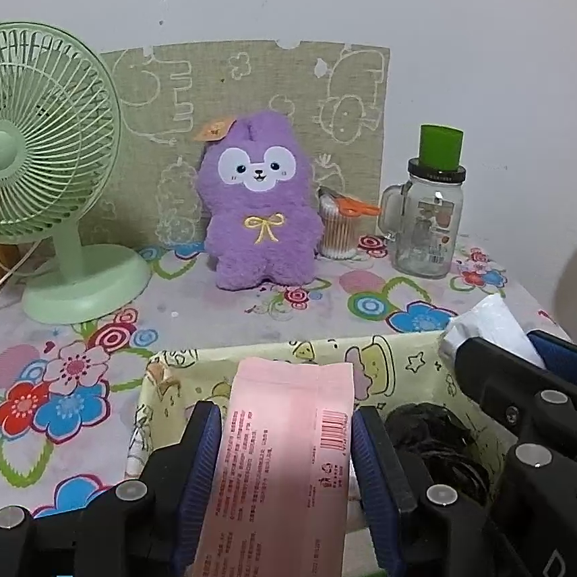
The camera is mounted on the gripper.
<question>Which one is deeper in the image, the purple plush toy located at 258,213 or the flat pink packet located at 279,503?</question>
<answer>the purple plush toy</answer>
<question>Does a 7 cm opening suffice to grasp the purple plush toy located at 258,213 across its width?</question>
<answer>nope</answer>
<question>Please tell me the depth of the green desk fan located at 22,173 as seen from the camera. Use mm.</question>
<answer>293 mm</answer>
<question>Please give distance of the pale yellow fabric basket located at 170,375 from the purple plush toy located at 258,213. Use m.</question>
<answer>0.267 m</answer>
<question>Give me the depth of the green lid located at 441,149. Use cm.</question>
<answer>42.7 cm</answer>
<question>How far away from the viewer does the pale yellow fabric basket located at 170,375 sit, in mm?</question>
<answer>232 mm</answer>
